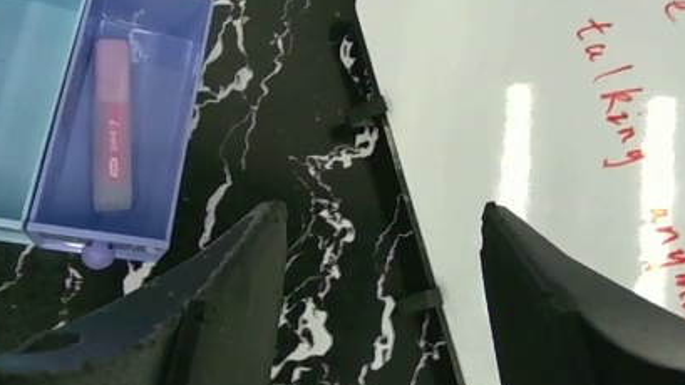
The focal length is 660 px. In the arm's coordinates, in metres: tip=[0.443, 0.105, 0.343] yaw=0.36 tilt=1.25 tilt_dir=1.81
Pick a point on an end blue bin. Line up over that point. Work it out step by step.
End blue bin: pixel (158, 20)
Spot straight below the gripper: (220, 326)
Gap right in the image ≈ -0.063 m
Gap up in the image ≈ 0.204 m
Image right, in the arm's axes = (cos(yaw), sin(yaw)) = (cos(0.36), sin(0.36)) = (0.936, 0.352)
Image up, in the arm's axes = (-sin(yaw), cos(yaw)) = (-0.352, 0.936)
Move = gap right × image right + gap up × image up = -0.063 × (0.936, 0.352) + 0.204 × (-0.352, 0.936) = (-0.131, 0.169) m
New position = tip + move = (0.443, 0.105) + (-0.131, 0.169) = (0.312, 0.274) m
Distance to move = √((-0.131)² + 0.169²) = 0.214 m
Lined up to begin with (within 0.02 m)? 0.214 ≥ 0.02, so no
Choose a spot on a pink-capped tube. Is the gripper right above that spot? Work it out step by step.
Pink-capped tube: pixel (114, 195)
Spot straight below the gripper: (220, 326)
Gap right in the image ≈ -0.075 m
Gap up in the image ≈ 0.079 m
Image right, in the arm's axes = (cos(yaw), sin(yaw)) = (cos(0.36), sin(0.36)) = (0.936, 0.352)
Image up, in the arm's axes = (-sin(yaw), cos(yaw)) = (-0.352, 0.936)
Move = gap right × image right + gap up × image up = -0.075 × (0.936, 0.352) + 0.079 × (-0.352, 0.936) = (-0.098, 0.048) m
New position = tip + move = (0.443, 0.105) + (-0.098, 0.048) = (0.345, 0.153) m
Distance to move = √((-0.098)² + 0.048²) = 0.109 m
Lined up (within 0.02 m)? 0.109 ≥ 0.02, so no
